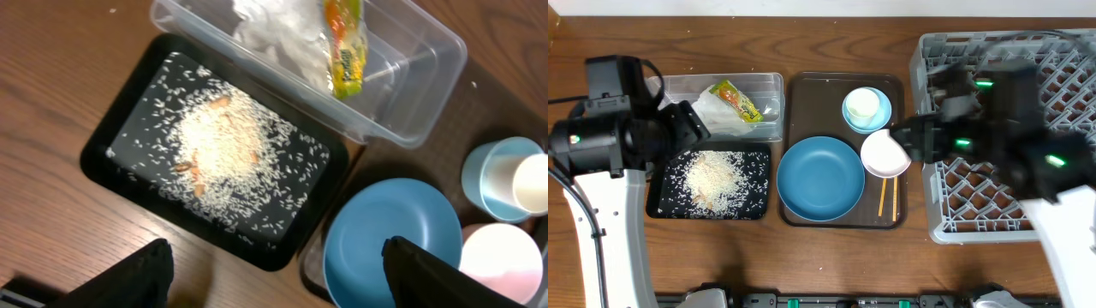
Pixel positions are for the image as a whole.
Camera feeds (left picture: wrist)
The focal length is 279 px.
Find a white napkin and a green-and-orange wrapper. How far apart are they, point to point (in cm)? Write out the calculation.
White napkin: at (274, 25), depth ≈ 33.3 cm
Green-and-orange wrapper: at (343, 43), depth ≈ 32.7 cm
Difference in the image plane ≈ 8.5 cm
Depth difference = 33.3 − 32.7 = 0.6 cm
Distance = √(difference in the image plane² + depth difference²) = √(8.5² + 0.6²) = 8.5 cm
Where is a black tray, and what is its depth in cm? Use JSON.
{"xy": [282, 251], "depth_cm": 37.7}
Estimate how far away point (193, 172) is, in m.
0.353
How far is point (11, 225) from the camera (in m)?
0.326
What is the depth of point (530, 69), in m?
0.439
